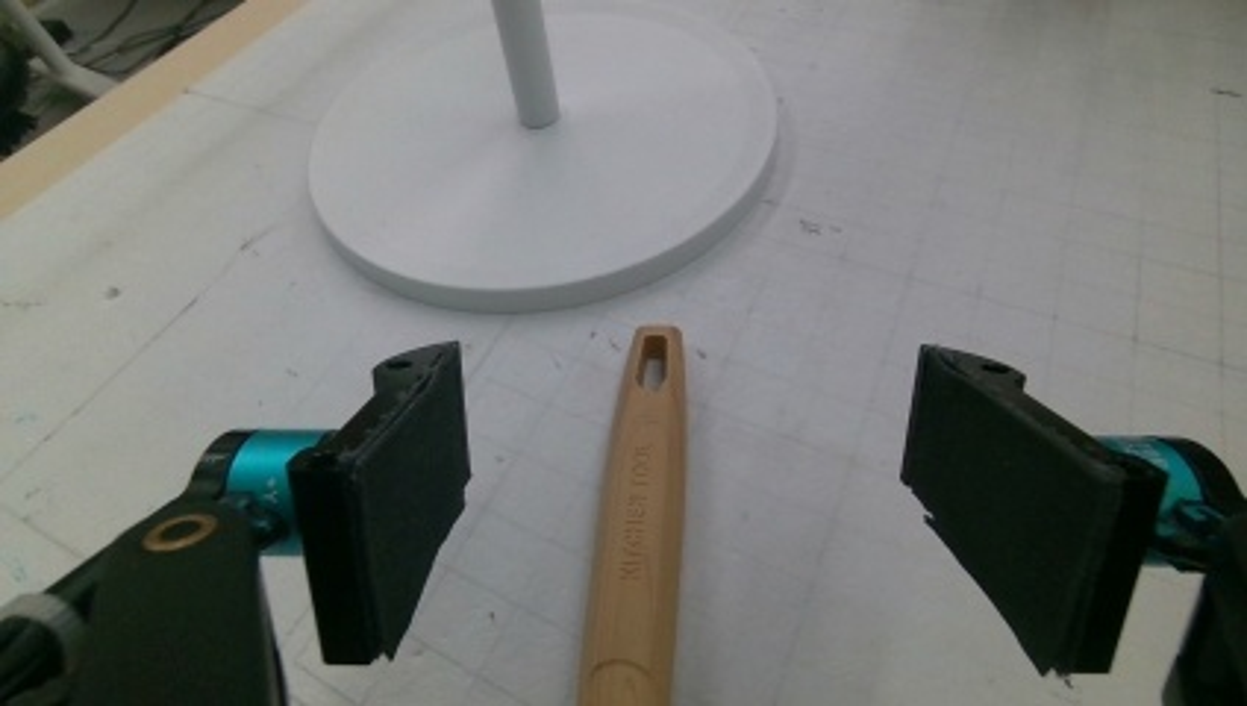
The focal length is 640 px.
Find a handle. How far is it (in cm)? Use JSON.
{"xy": [639, 501], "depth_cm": 17.0}
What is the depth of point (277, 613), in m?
0.180
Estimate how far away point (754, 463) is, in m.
0.195
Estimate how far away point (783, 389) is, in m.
0.210
